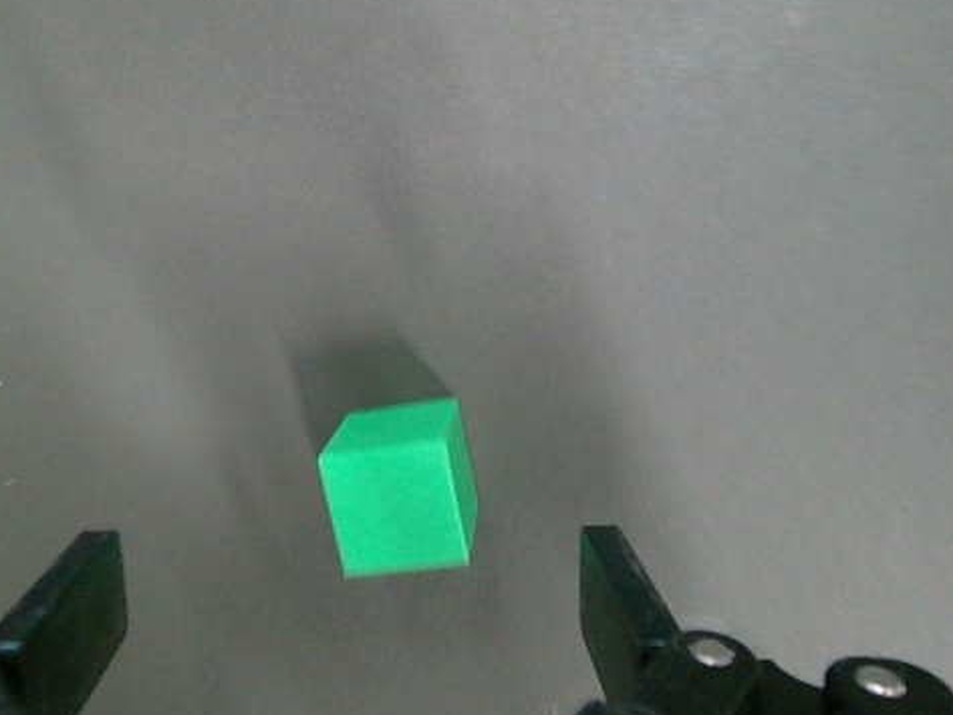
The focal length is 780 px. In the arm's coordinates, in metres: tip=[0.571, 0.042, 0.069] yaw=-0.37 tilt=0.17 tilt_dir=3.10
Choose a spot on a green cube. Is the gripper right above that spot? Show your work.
Green cube: pixel (393, 466)
Going straight down, the gripper lands at: (388, 502)
Gap right in the image ≈ 0.002 m
Gap up in the image ≈ 0.009 m
Image right, in the arm's axes = (cos(yaw), sin(yaw)) = (cos(-0.37), sin(-0.37)) = (0.932, -0.362)
Image up, in the arm's axes = (-sin(yaw), cos(yaw)) = (0.362, 0.932)
Move = gap right × image right + gap up × image up = 0.002 × (0.932, -0.362) + 0.009 × (0.362, 0.932) = (0.005, 0.008) m
Goal = tip + move = (0.571, 0.042) + (0.005, 0.008) = (0.576, 0.050) m
Distance to move = √(0.005² + 0.008²) = 0.009 m
Lined up (within 0.02 m)? 0.009 < 0.02, so yes
